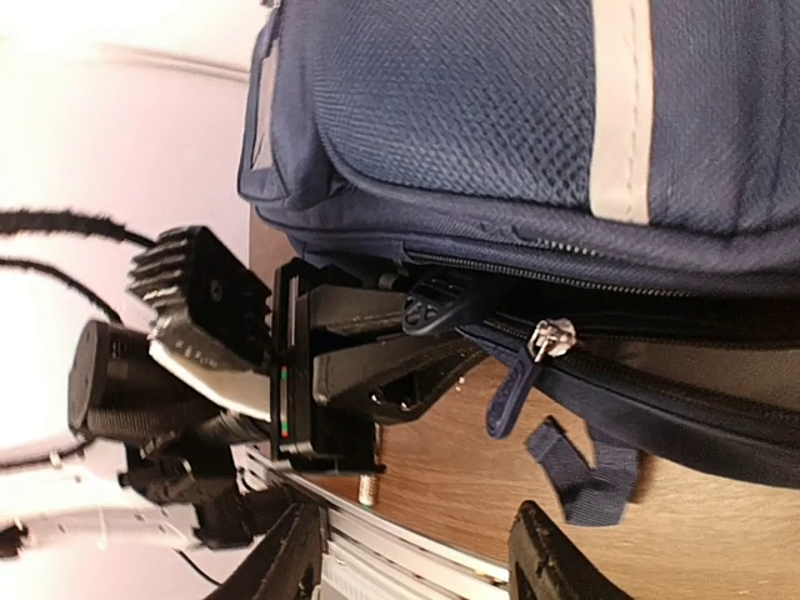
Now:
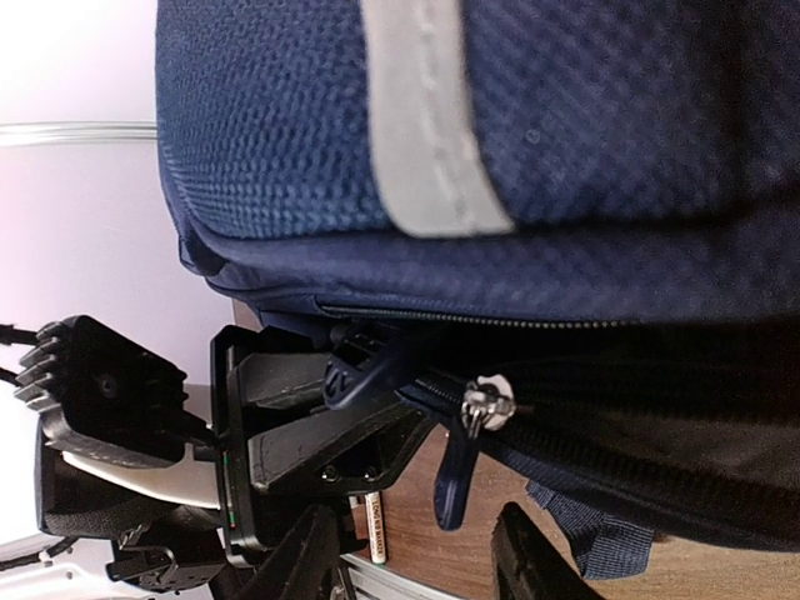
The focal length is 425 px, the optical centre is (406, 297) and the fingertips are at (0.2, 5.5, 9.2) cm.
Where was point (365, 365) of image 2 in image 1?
[450, 302]
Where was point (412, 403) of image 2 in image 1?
[474, 340]
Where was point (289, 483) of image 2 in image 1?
[345, 399]
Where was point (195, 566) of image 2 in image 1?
[208, 480]
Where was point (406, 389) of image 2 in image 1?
[470, 328]
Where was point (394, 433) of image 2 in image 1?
[434, 370]
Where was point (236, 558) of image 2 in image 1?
[282, 463]
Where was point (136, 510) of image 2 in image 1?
[181, 415]
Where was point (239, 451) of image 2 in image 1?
[302, 367]
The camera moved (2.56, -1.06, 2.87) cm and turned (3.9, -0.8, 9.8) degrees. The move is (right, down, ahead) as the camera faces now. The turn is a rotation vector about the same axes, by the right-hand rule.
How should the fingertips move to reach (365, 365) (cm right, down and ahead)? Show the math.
Match in image 1: (450, 302)
Lens distortion: small
Without the rotation = (450, 302) rotated by (-3.9, 0.8, -9.8) degrees = (459, 323)
Parallax in x = 459 - 365 = 94 px
Pixels from centre = 459 - 406 = 53 px
Depth = (focal length × move right - pixels from centre × move ahead) / parallax = (425 × 2.56 - 53 × 2.87) / 94 = (1088 - 152.11) / 94 = 935.89 / 94 = 10.0 cm
Right of the camera = (x - centre x) × depth / focal length = (365 - 406) × 10.0 / 425 = -1.0 cm
Down from the camera = (y - centre y) × depth / focal length = (365 - 297) × 10.0 / 425 = 1.6 cm
From the fingertips = (right, down, depth) - fingertips = (-1.0, 1.6, 10.0) - (0.2, 5.5, 9.2) = (-1.2, -3.9, 0.8) cm
Between the fingers? no
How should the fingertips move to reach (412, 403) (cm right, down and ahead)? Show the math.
Match in image 1: (474, 340)
Lens distortion: small
Without the rotation = (474, 340) rotated by (-3.9, 0.8, -9.8) degrees = (490, 357)
Parallax in x = 490 - 412 = 78 px
Pixels from centre = 490 - 406 = 84 px
Depth = (focal length × move right - pixels from centre × move ahead) / parallax = (425 × 2.56 - 84 × 2.87) / 78 = (1088 - 241.08) / 78 = 846.92 / 78 = 10.9 cm
Right of the camera = (x - centre x) × depth / focal length = (412 - 406) × 10.9 / 425 = 0.2 cm
Down from the camera = (y - centre y) × depth / focal length = (403 - 297) × 10.9 / 425 = 2.7 cm
From the fingertips = (right, down, depth) - fingertips = (0.2, 2.7, 10.9) - (0.2, 5.5, 9.2) = (0.0, -2.8, 1.7) cm
Between the fingers? no
